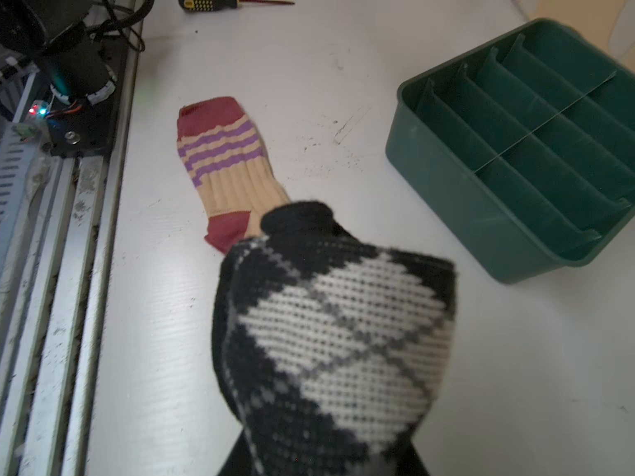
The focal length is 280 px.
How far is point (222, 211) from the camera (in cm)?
30.3
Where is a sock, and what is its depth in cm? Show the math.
Location: (219, 143)
Edge pixels: (194, 184), (265, 152)
Apparent size = sqrt((265 - 194)^2 + (184 - 152)^2) = 78 px
Physical size ≈ 9.1 cm
Distance from the camera = focal length * physical size / apparent size = 280 * 9.1 / 78 = 32.7 cm
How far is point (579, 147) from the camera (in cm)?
32.5
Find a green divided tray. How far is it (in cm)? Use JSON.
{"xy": [538, 143], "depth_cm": 30.6}
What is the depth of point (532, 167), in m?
0.322
